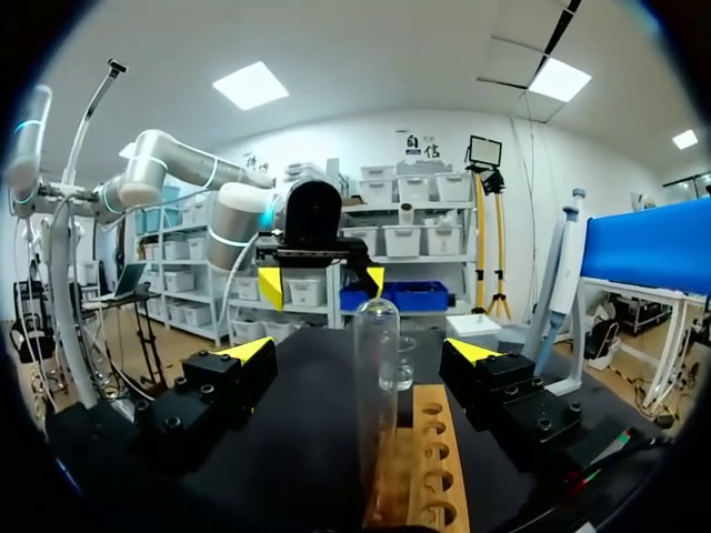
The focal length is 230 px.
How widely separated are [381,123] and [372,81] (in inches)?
22.44

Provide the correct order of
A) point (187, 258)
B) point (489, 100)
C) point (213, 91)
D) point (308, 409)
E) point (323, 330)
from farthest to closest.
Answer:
point (187, 258) > point (489, 100) > point (213, 91) > point (323, 330) > point (308, 409)

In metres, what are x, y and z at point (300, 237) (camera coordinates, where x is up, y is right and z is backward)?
(0.028, -0.075, -0.286)

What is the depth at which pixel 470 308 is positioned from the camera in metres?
1.72

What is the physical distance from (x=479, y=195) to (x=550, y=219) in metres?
1.33

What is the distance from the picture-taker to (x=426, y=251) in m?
1.82

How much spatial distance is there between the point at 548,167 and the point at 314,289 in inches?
115.76

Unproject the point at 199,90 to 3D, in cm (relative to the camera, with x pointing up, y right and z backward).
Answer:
(169.1, -161.4, -145.8)

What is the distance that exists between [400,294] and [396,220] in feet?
2.65

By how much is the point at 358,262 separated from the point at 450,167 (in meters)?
2.34

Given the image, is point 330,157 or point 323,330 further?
point 330,157

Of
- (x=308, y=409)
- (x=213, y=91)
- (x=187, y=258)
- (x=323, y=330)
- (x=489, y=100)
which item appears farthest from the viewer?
(x=187, y=258)

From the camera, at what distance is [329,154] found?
7.972 feet

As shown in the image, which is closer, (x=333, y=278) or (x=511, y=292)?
(x=333, y=278)

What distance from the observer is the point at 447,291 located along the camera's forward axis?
1.67 metres

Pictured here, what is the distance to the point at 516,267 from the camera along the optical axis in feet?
6.79

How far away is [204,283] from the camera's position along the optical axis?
107.65 inches

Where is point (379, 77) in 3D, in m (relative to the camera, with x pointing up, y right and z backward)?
(1.721, 0.179, -1.725)

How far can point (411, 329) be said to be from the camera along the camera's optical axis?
199.6 centimetres

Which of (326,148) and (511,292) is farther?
(326,148)

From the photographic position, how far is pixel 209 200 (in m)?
2.14

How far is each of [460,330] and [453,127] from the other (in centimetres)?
251.1

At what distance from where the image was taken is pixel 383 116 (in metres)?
2.31
